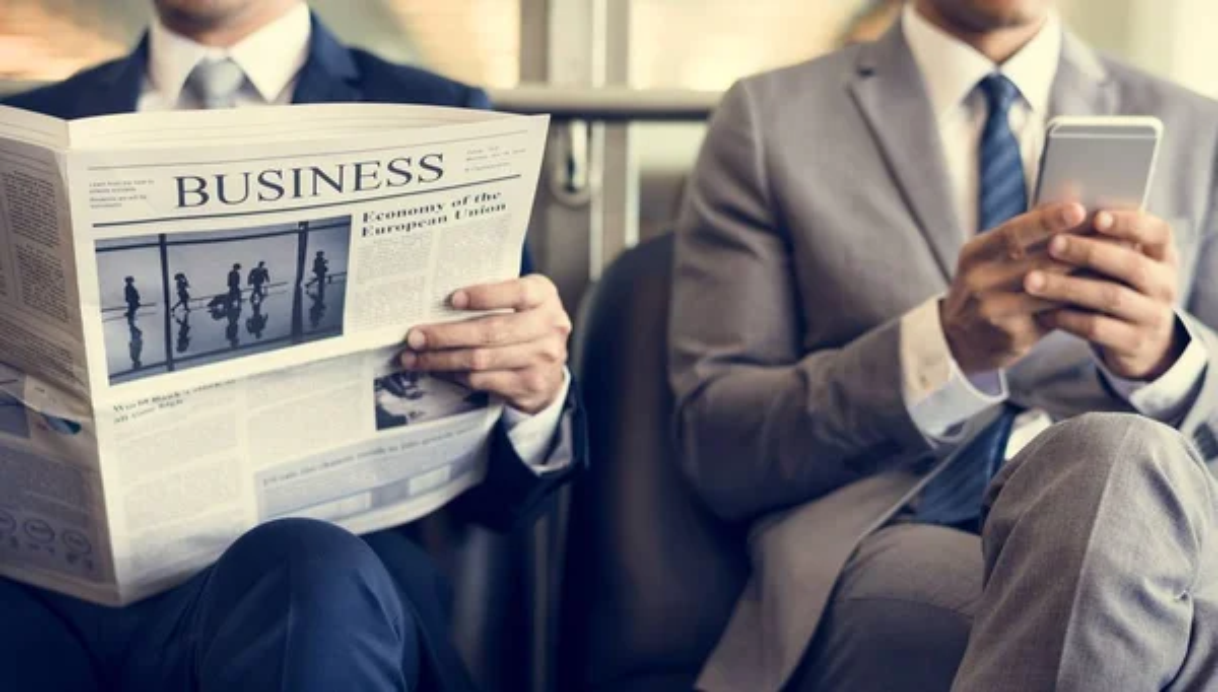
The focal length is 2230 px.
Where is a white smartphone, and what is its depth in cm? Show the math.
Position in the image: (1099, 161)
Endpoints: (1040, 173), (1158, 149)
Apparent size = sqrt((1158 - 1040)^2 + (173 - 149)^2) = 120 px
Actual size ≈ 7.4 cm
Depth = focal length * actual size / apparent size = 2230 * 7.4 / 120 = 137.5 cm
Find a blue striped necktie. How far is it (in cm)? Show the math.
Position in the image: (993, 212)
Endpoints: (961, 524), (1005, 78)
Apparent size = sqrt((1005 - 961)^2 + (524 - 78)^2) = 448 px
Actual size ≈ 29.8 cm
Depth = focal length * actual size / apparent size = 2230 * 29.8 / 448 = 148.3 cm
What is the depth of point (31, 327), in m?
1.252
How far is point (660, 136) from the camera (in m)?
1.976
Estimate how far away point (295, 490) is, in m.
1.347
